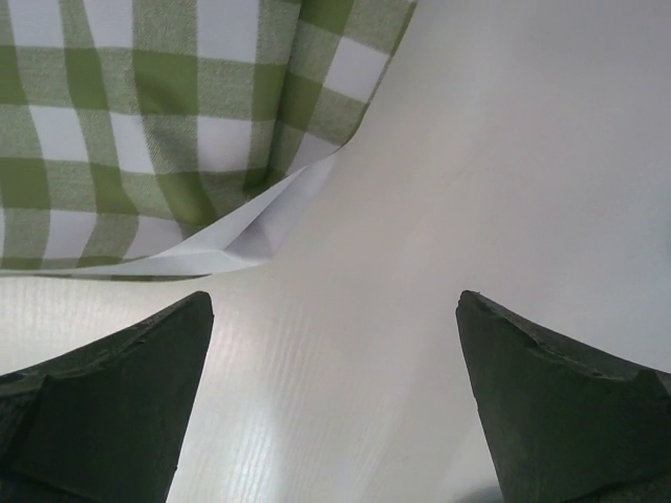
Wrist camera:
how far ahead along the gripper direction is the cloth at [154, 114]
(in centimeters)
7.2 centimeters

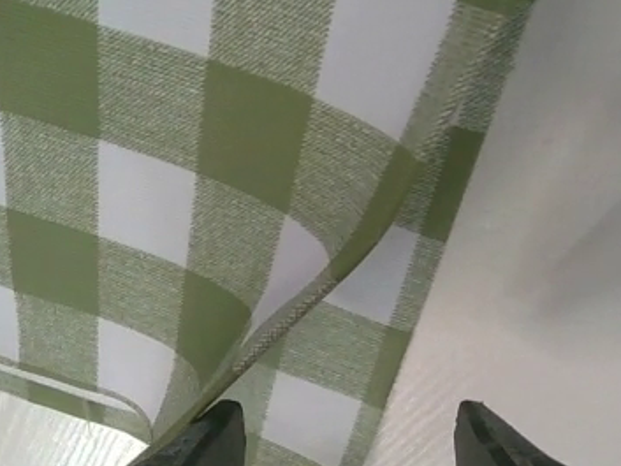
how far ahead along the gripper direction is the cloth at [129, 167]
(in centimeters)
5.1 centimeters

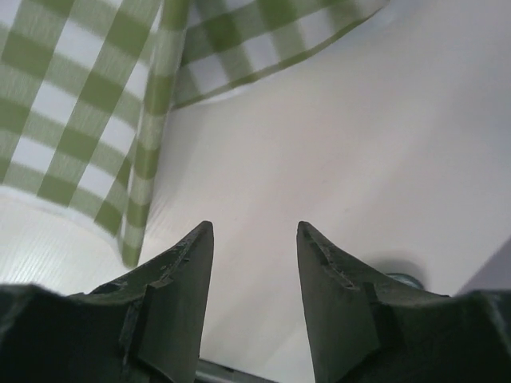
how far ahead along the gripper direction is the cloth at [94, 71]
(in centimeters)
13.6 centimeters

